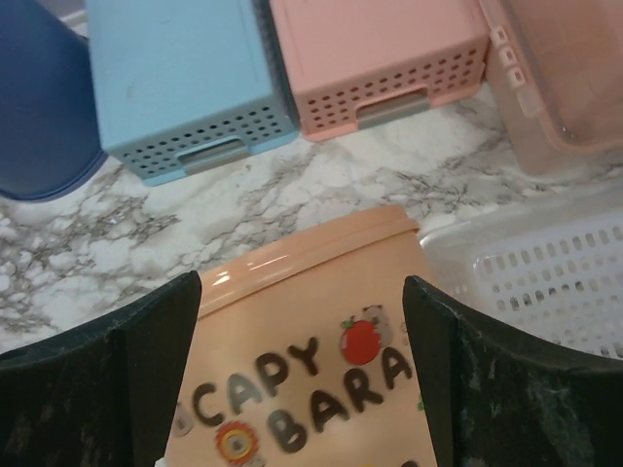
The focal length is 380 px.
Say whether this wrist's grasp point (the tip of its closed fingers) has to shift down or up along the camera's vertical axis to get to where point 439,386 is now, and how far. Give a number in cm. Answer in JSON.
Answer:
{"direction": "down", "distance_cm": 2.2}

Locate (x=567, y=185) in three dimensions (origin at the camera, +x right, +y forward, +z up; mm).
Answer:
(259, 387, 52)

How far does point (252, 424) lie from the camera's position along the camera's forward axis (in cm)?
18.1

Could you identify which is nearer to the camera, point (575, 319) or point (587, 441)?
point (587, 441)

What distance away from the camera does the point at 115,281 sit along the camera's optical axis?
1.508ft

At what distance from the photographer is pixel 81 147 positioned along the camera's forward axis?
462 mm

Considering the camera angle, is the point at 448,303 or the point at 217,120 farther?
the point at 217,120

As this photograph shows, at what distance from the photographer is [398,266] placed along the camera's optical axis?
0.20 metres

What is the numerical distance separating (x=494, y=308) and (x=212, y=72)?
1.123ft

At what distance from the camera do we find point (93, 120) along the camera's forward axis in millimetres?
459

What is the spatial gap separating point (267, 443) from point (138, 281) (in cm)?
33.5

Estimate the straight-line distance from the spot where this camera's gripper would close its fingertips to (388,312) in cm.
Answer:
6.3

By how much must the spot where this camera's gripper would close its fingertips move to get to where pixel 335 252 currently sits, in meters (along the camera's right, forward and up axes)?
(0.016, 0.043, 0.011)

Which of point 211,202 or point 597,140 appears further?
point 211,202

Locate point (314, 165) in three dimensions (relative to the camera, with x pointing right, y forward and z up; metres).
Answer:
(0.000, 0.440, 0.081)

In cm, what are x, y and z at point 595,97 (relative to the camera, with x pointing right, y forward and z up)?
(18.3, 24.5, 9.0)

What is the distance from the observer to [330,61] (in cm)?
36.6

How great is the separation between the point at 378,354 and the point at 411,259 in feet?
0.17

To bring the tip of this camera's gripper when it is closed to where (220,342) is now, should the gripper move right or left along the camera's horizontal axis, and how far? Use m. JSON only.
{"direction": "left", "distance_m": 0.040}

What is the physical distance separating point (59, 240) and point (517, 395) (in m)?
0.55

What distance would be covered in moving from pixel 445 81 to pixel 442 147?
0.07 meters

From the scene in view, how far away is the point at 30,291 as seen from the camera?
47.8 cm

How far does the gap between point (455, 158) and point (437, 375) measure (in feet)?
1.15

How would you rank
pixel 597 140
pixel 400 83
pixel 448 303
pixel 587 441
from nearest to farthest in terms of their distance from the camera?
pixel 587 441, pixel 448 303, pixel 597 140, pixel 400 83

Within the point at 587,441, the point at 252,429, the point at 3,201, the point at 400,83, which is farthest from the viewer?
the point at 3,201

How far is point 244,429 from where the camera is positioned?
18.2cm

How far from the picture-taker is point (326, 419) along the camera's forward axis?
0.18 metres
